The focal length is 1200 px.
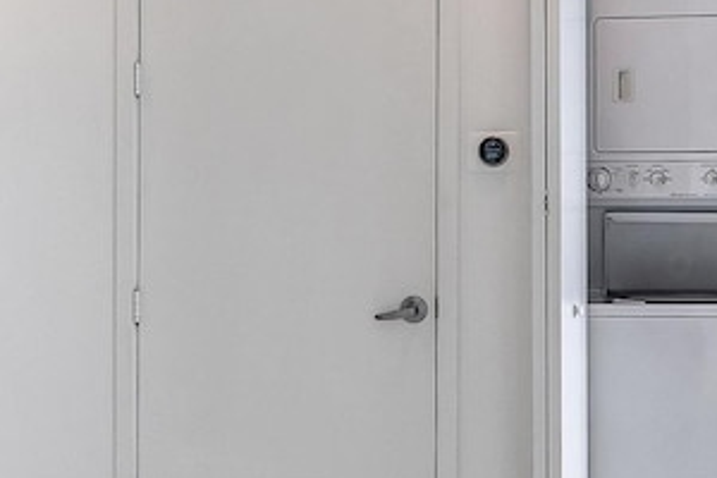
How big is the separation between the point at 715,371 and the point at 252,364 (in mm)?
1281

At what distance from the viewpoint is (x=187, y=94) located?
3.26m

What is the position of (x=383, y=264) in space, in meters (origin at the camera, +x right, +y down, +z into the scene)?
(0.07, 0.07, 3.16)

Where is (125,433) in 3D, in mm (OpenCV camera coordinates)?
(-630, 528, 3316)

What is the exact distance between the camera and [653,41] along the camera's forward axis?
3.36 metres

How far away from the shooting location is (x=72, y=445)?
3.35 metres

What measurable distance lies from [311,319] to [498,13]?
0.94 metres

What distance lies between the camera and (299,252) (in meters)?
3.21

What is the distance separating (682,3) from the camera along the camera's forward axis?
3.35 metres

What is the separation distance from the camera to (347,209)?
3180 mm

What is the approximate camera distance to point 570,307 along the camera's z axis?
2981 millimetres

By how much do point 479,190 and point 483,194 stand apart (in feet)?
0.06

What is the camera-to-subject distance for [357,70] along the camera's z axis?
10.4ft

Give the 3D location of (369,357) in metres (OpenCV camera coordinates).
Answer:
(0.03, 0.31, 3.17)

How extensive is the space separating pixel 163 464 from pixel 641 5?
1.85 m

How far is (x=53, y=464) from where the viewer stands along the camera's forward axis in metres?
3.36

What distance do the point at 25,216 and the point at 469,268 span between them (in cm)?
124

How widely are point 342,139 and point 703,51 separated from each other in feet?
3.50
